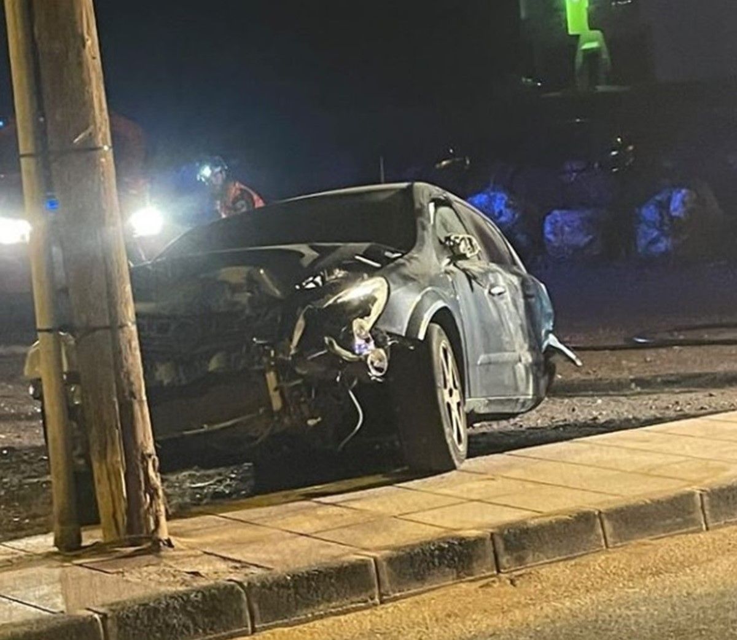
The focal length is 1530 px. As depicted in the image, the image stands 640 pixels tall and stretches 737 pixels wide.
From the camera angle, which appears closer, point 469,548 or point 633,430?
point 469,548

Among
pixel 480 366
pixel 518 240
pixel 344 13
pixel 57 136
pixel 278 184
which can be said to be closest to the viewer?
pixel 57 136

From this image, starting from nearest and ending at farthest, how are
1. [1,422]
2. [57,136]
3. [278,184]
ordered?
[57,136] < [1,422] < [278,184]

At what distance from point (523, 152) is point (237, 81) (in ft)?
35.7

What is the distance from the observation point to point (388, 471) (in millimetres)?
8336

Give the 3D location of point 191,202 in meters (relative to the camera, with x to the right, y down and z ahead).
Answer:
(-1.82, -1.20, 15.72)

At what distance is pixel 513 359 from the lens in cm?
905

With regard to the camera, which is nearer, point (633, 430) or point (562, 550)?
point (562, 550)

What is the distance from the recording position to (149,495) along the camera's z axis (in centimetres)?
638

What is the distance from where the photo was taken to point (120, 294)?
20.8 feet

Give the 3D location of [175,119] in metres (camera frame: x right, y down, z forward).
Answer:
(-5.11, -5.29, 40.47)

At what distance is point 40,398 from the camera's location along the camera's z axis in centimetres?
787

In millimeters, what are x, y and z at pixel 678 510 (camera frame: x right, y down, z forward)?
(1426, 876, 7043)

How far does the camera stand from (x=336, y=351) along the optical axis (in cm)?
726

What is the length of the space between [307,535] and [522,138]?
93.6 ft

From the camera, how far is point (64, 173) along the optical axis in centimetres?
623

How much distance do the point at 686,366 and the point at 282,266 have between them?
6286mm

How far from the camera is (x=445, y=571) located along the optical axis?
625cm

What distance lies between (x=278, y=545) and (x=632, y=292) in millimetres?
16360

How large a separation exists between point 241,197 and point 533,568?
1002 centimetres

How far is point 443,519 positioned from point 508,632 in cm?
132

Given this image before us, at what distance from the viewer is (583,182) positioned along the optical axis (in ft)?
96.5
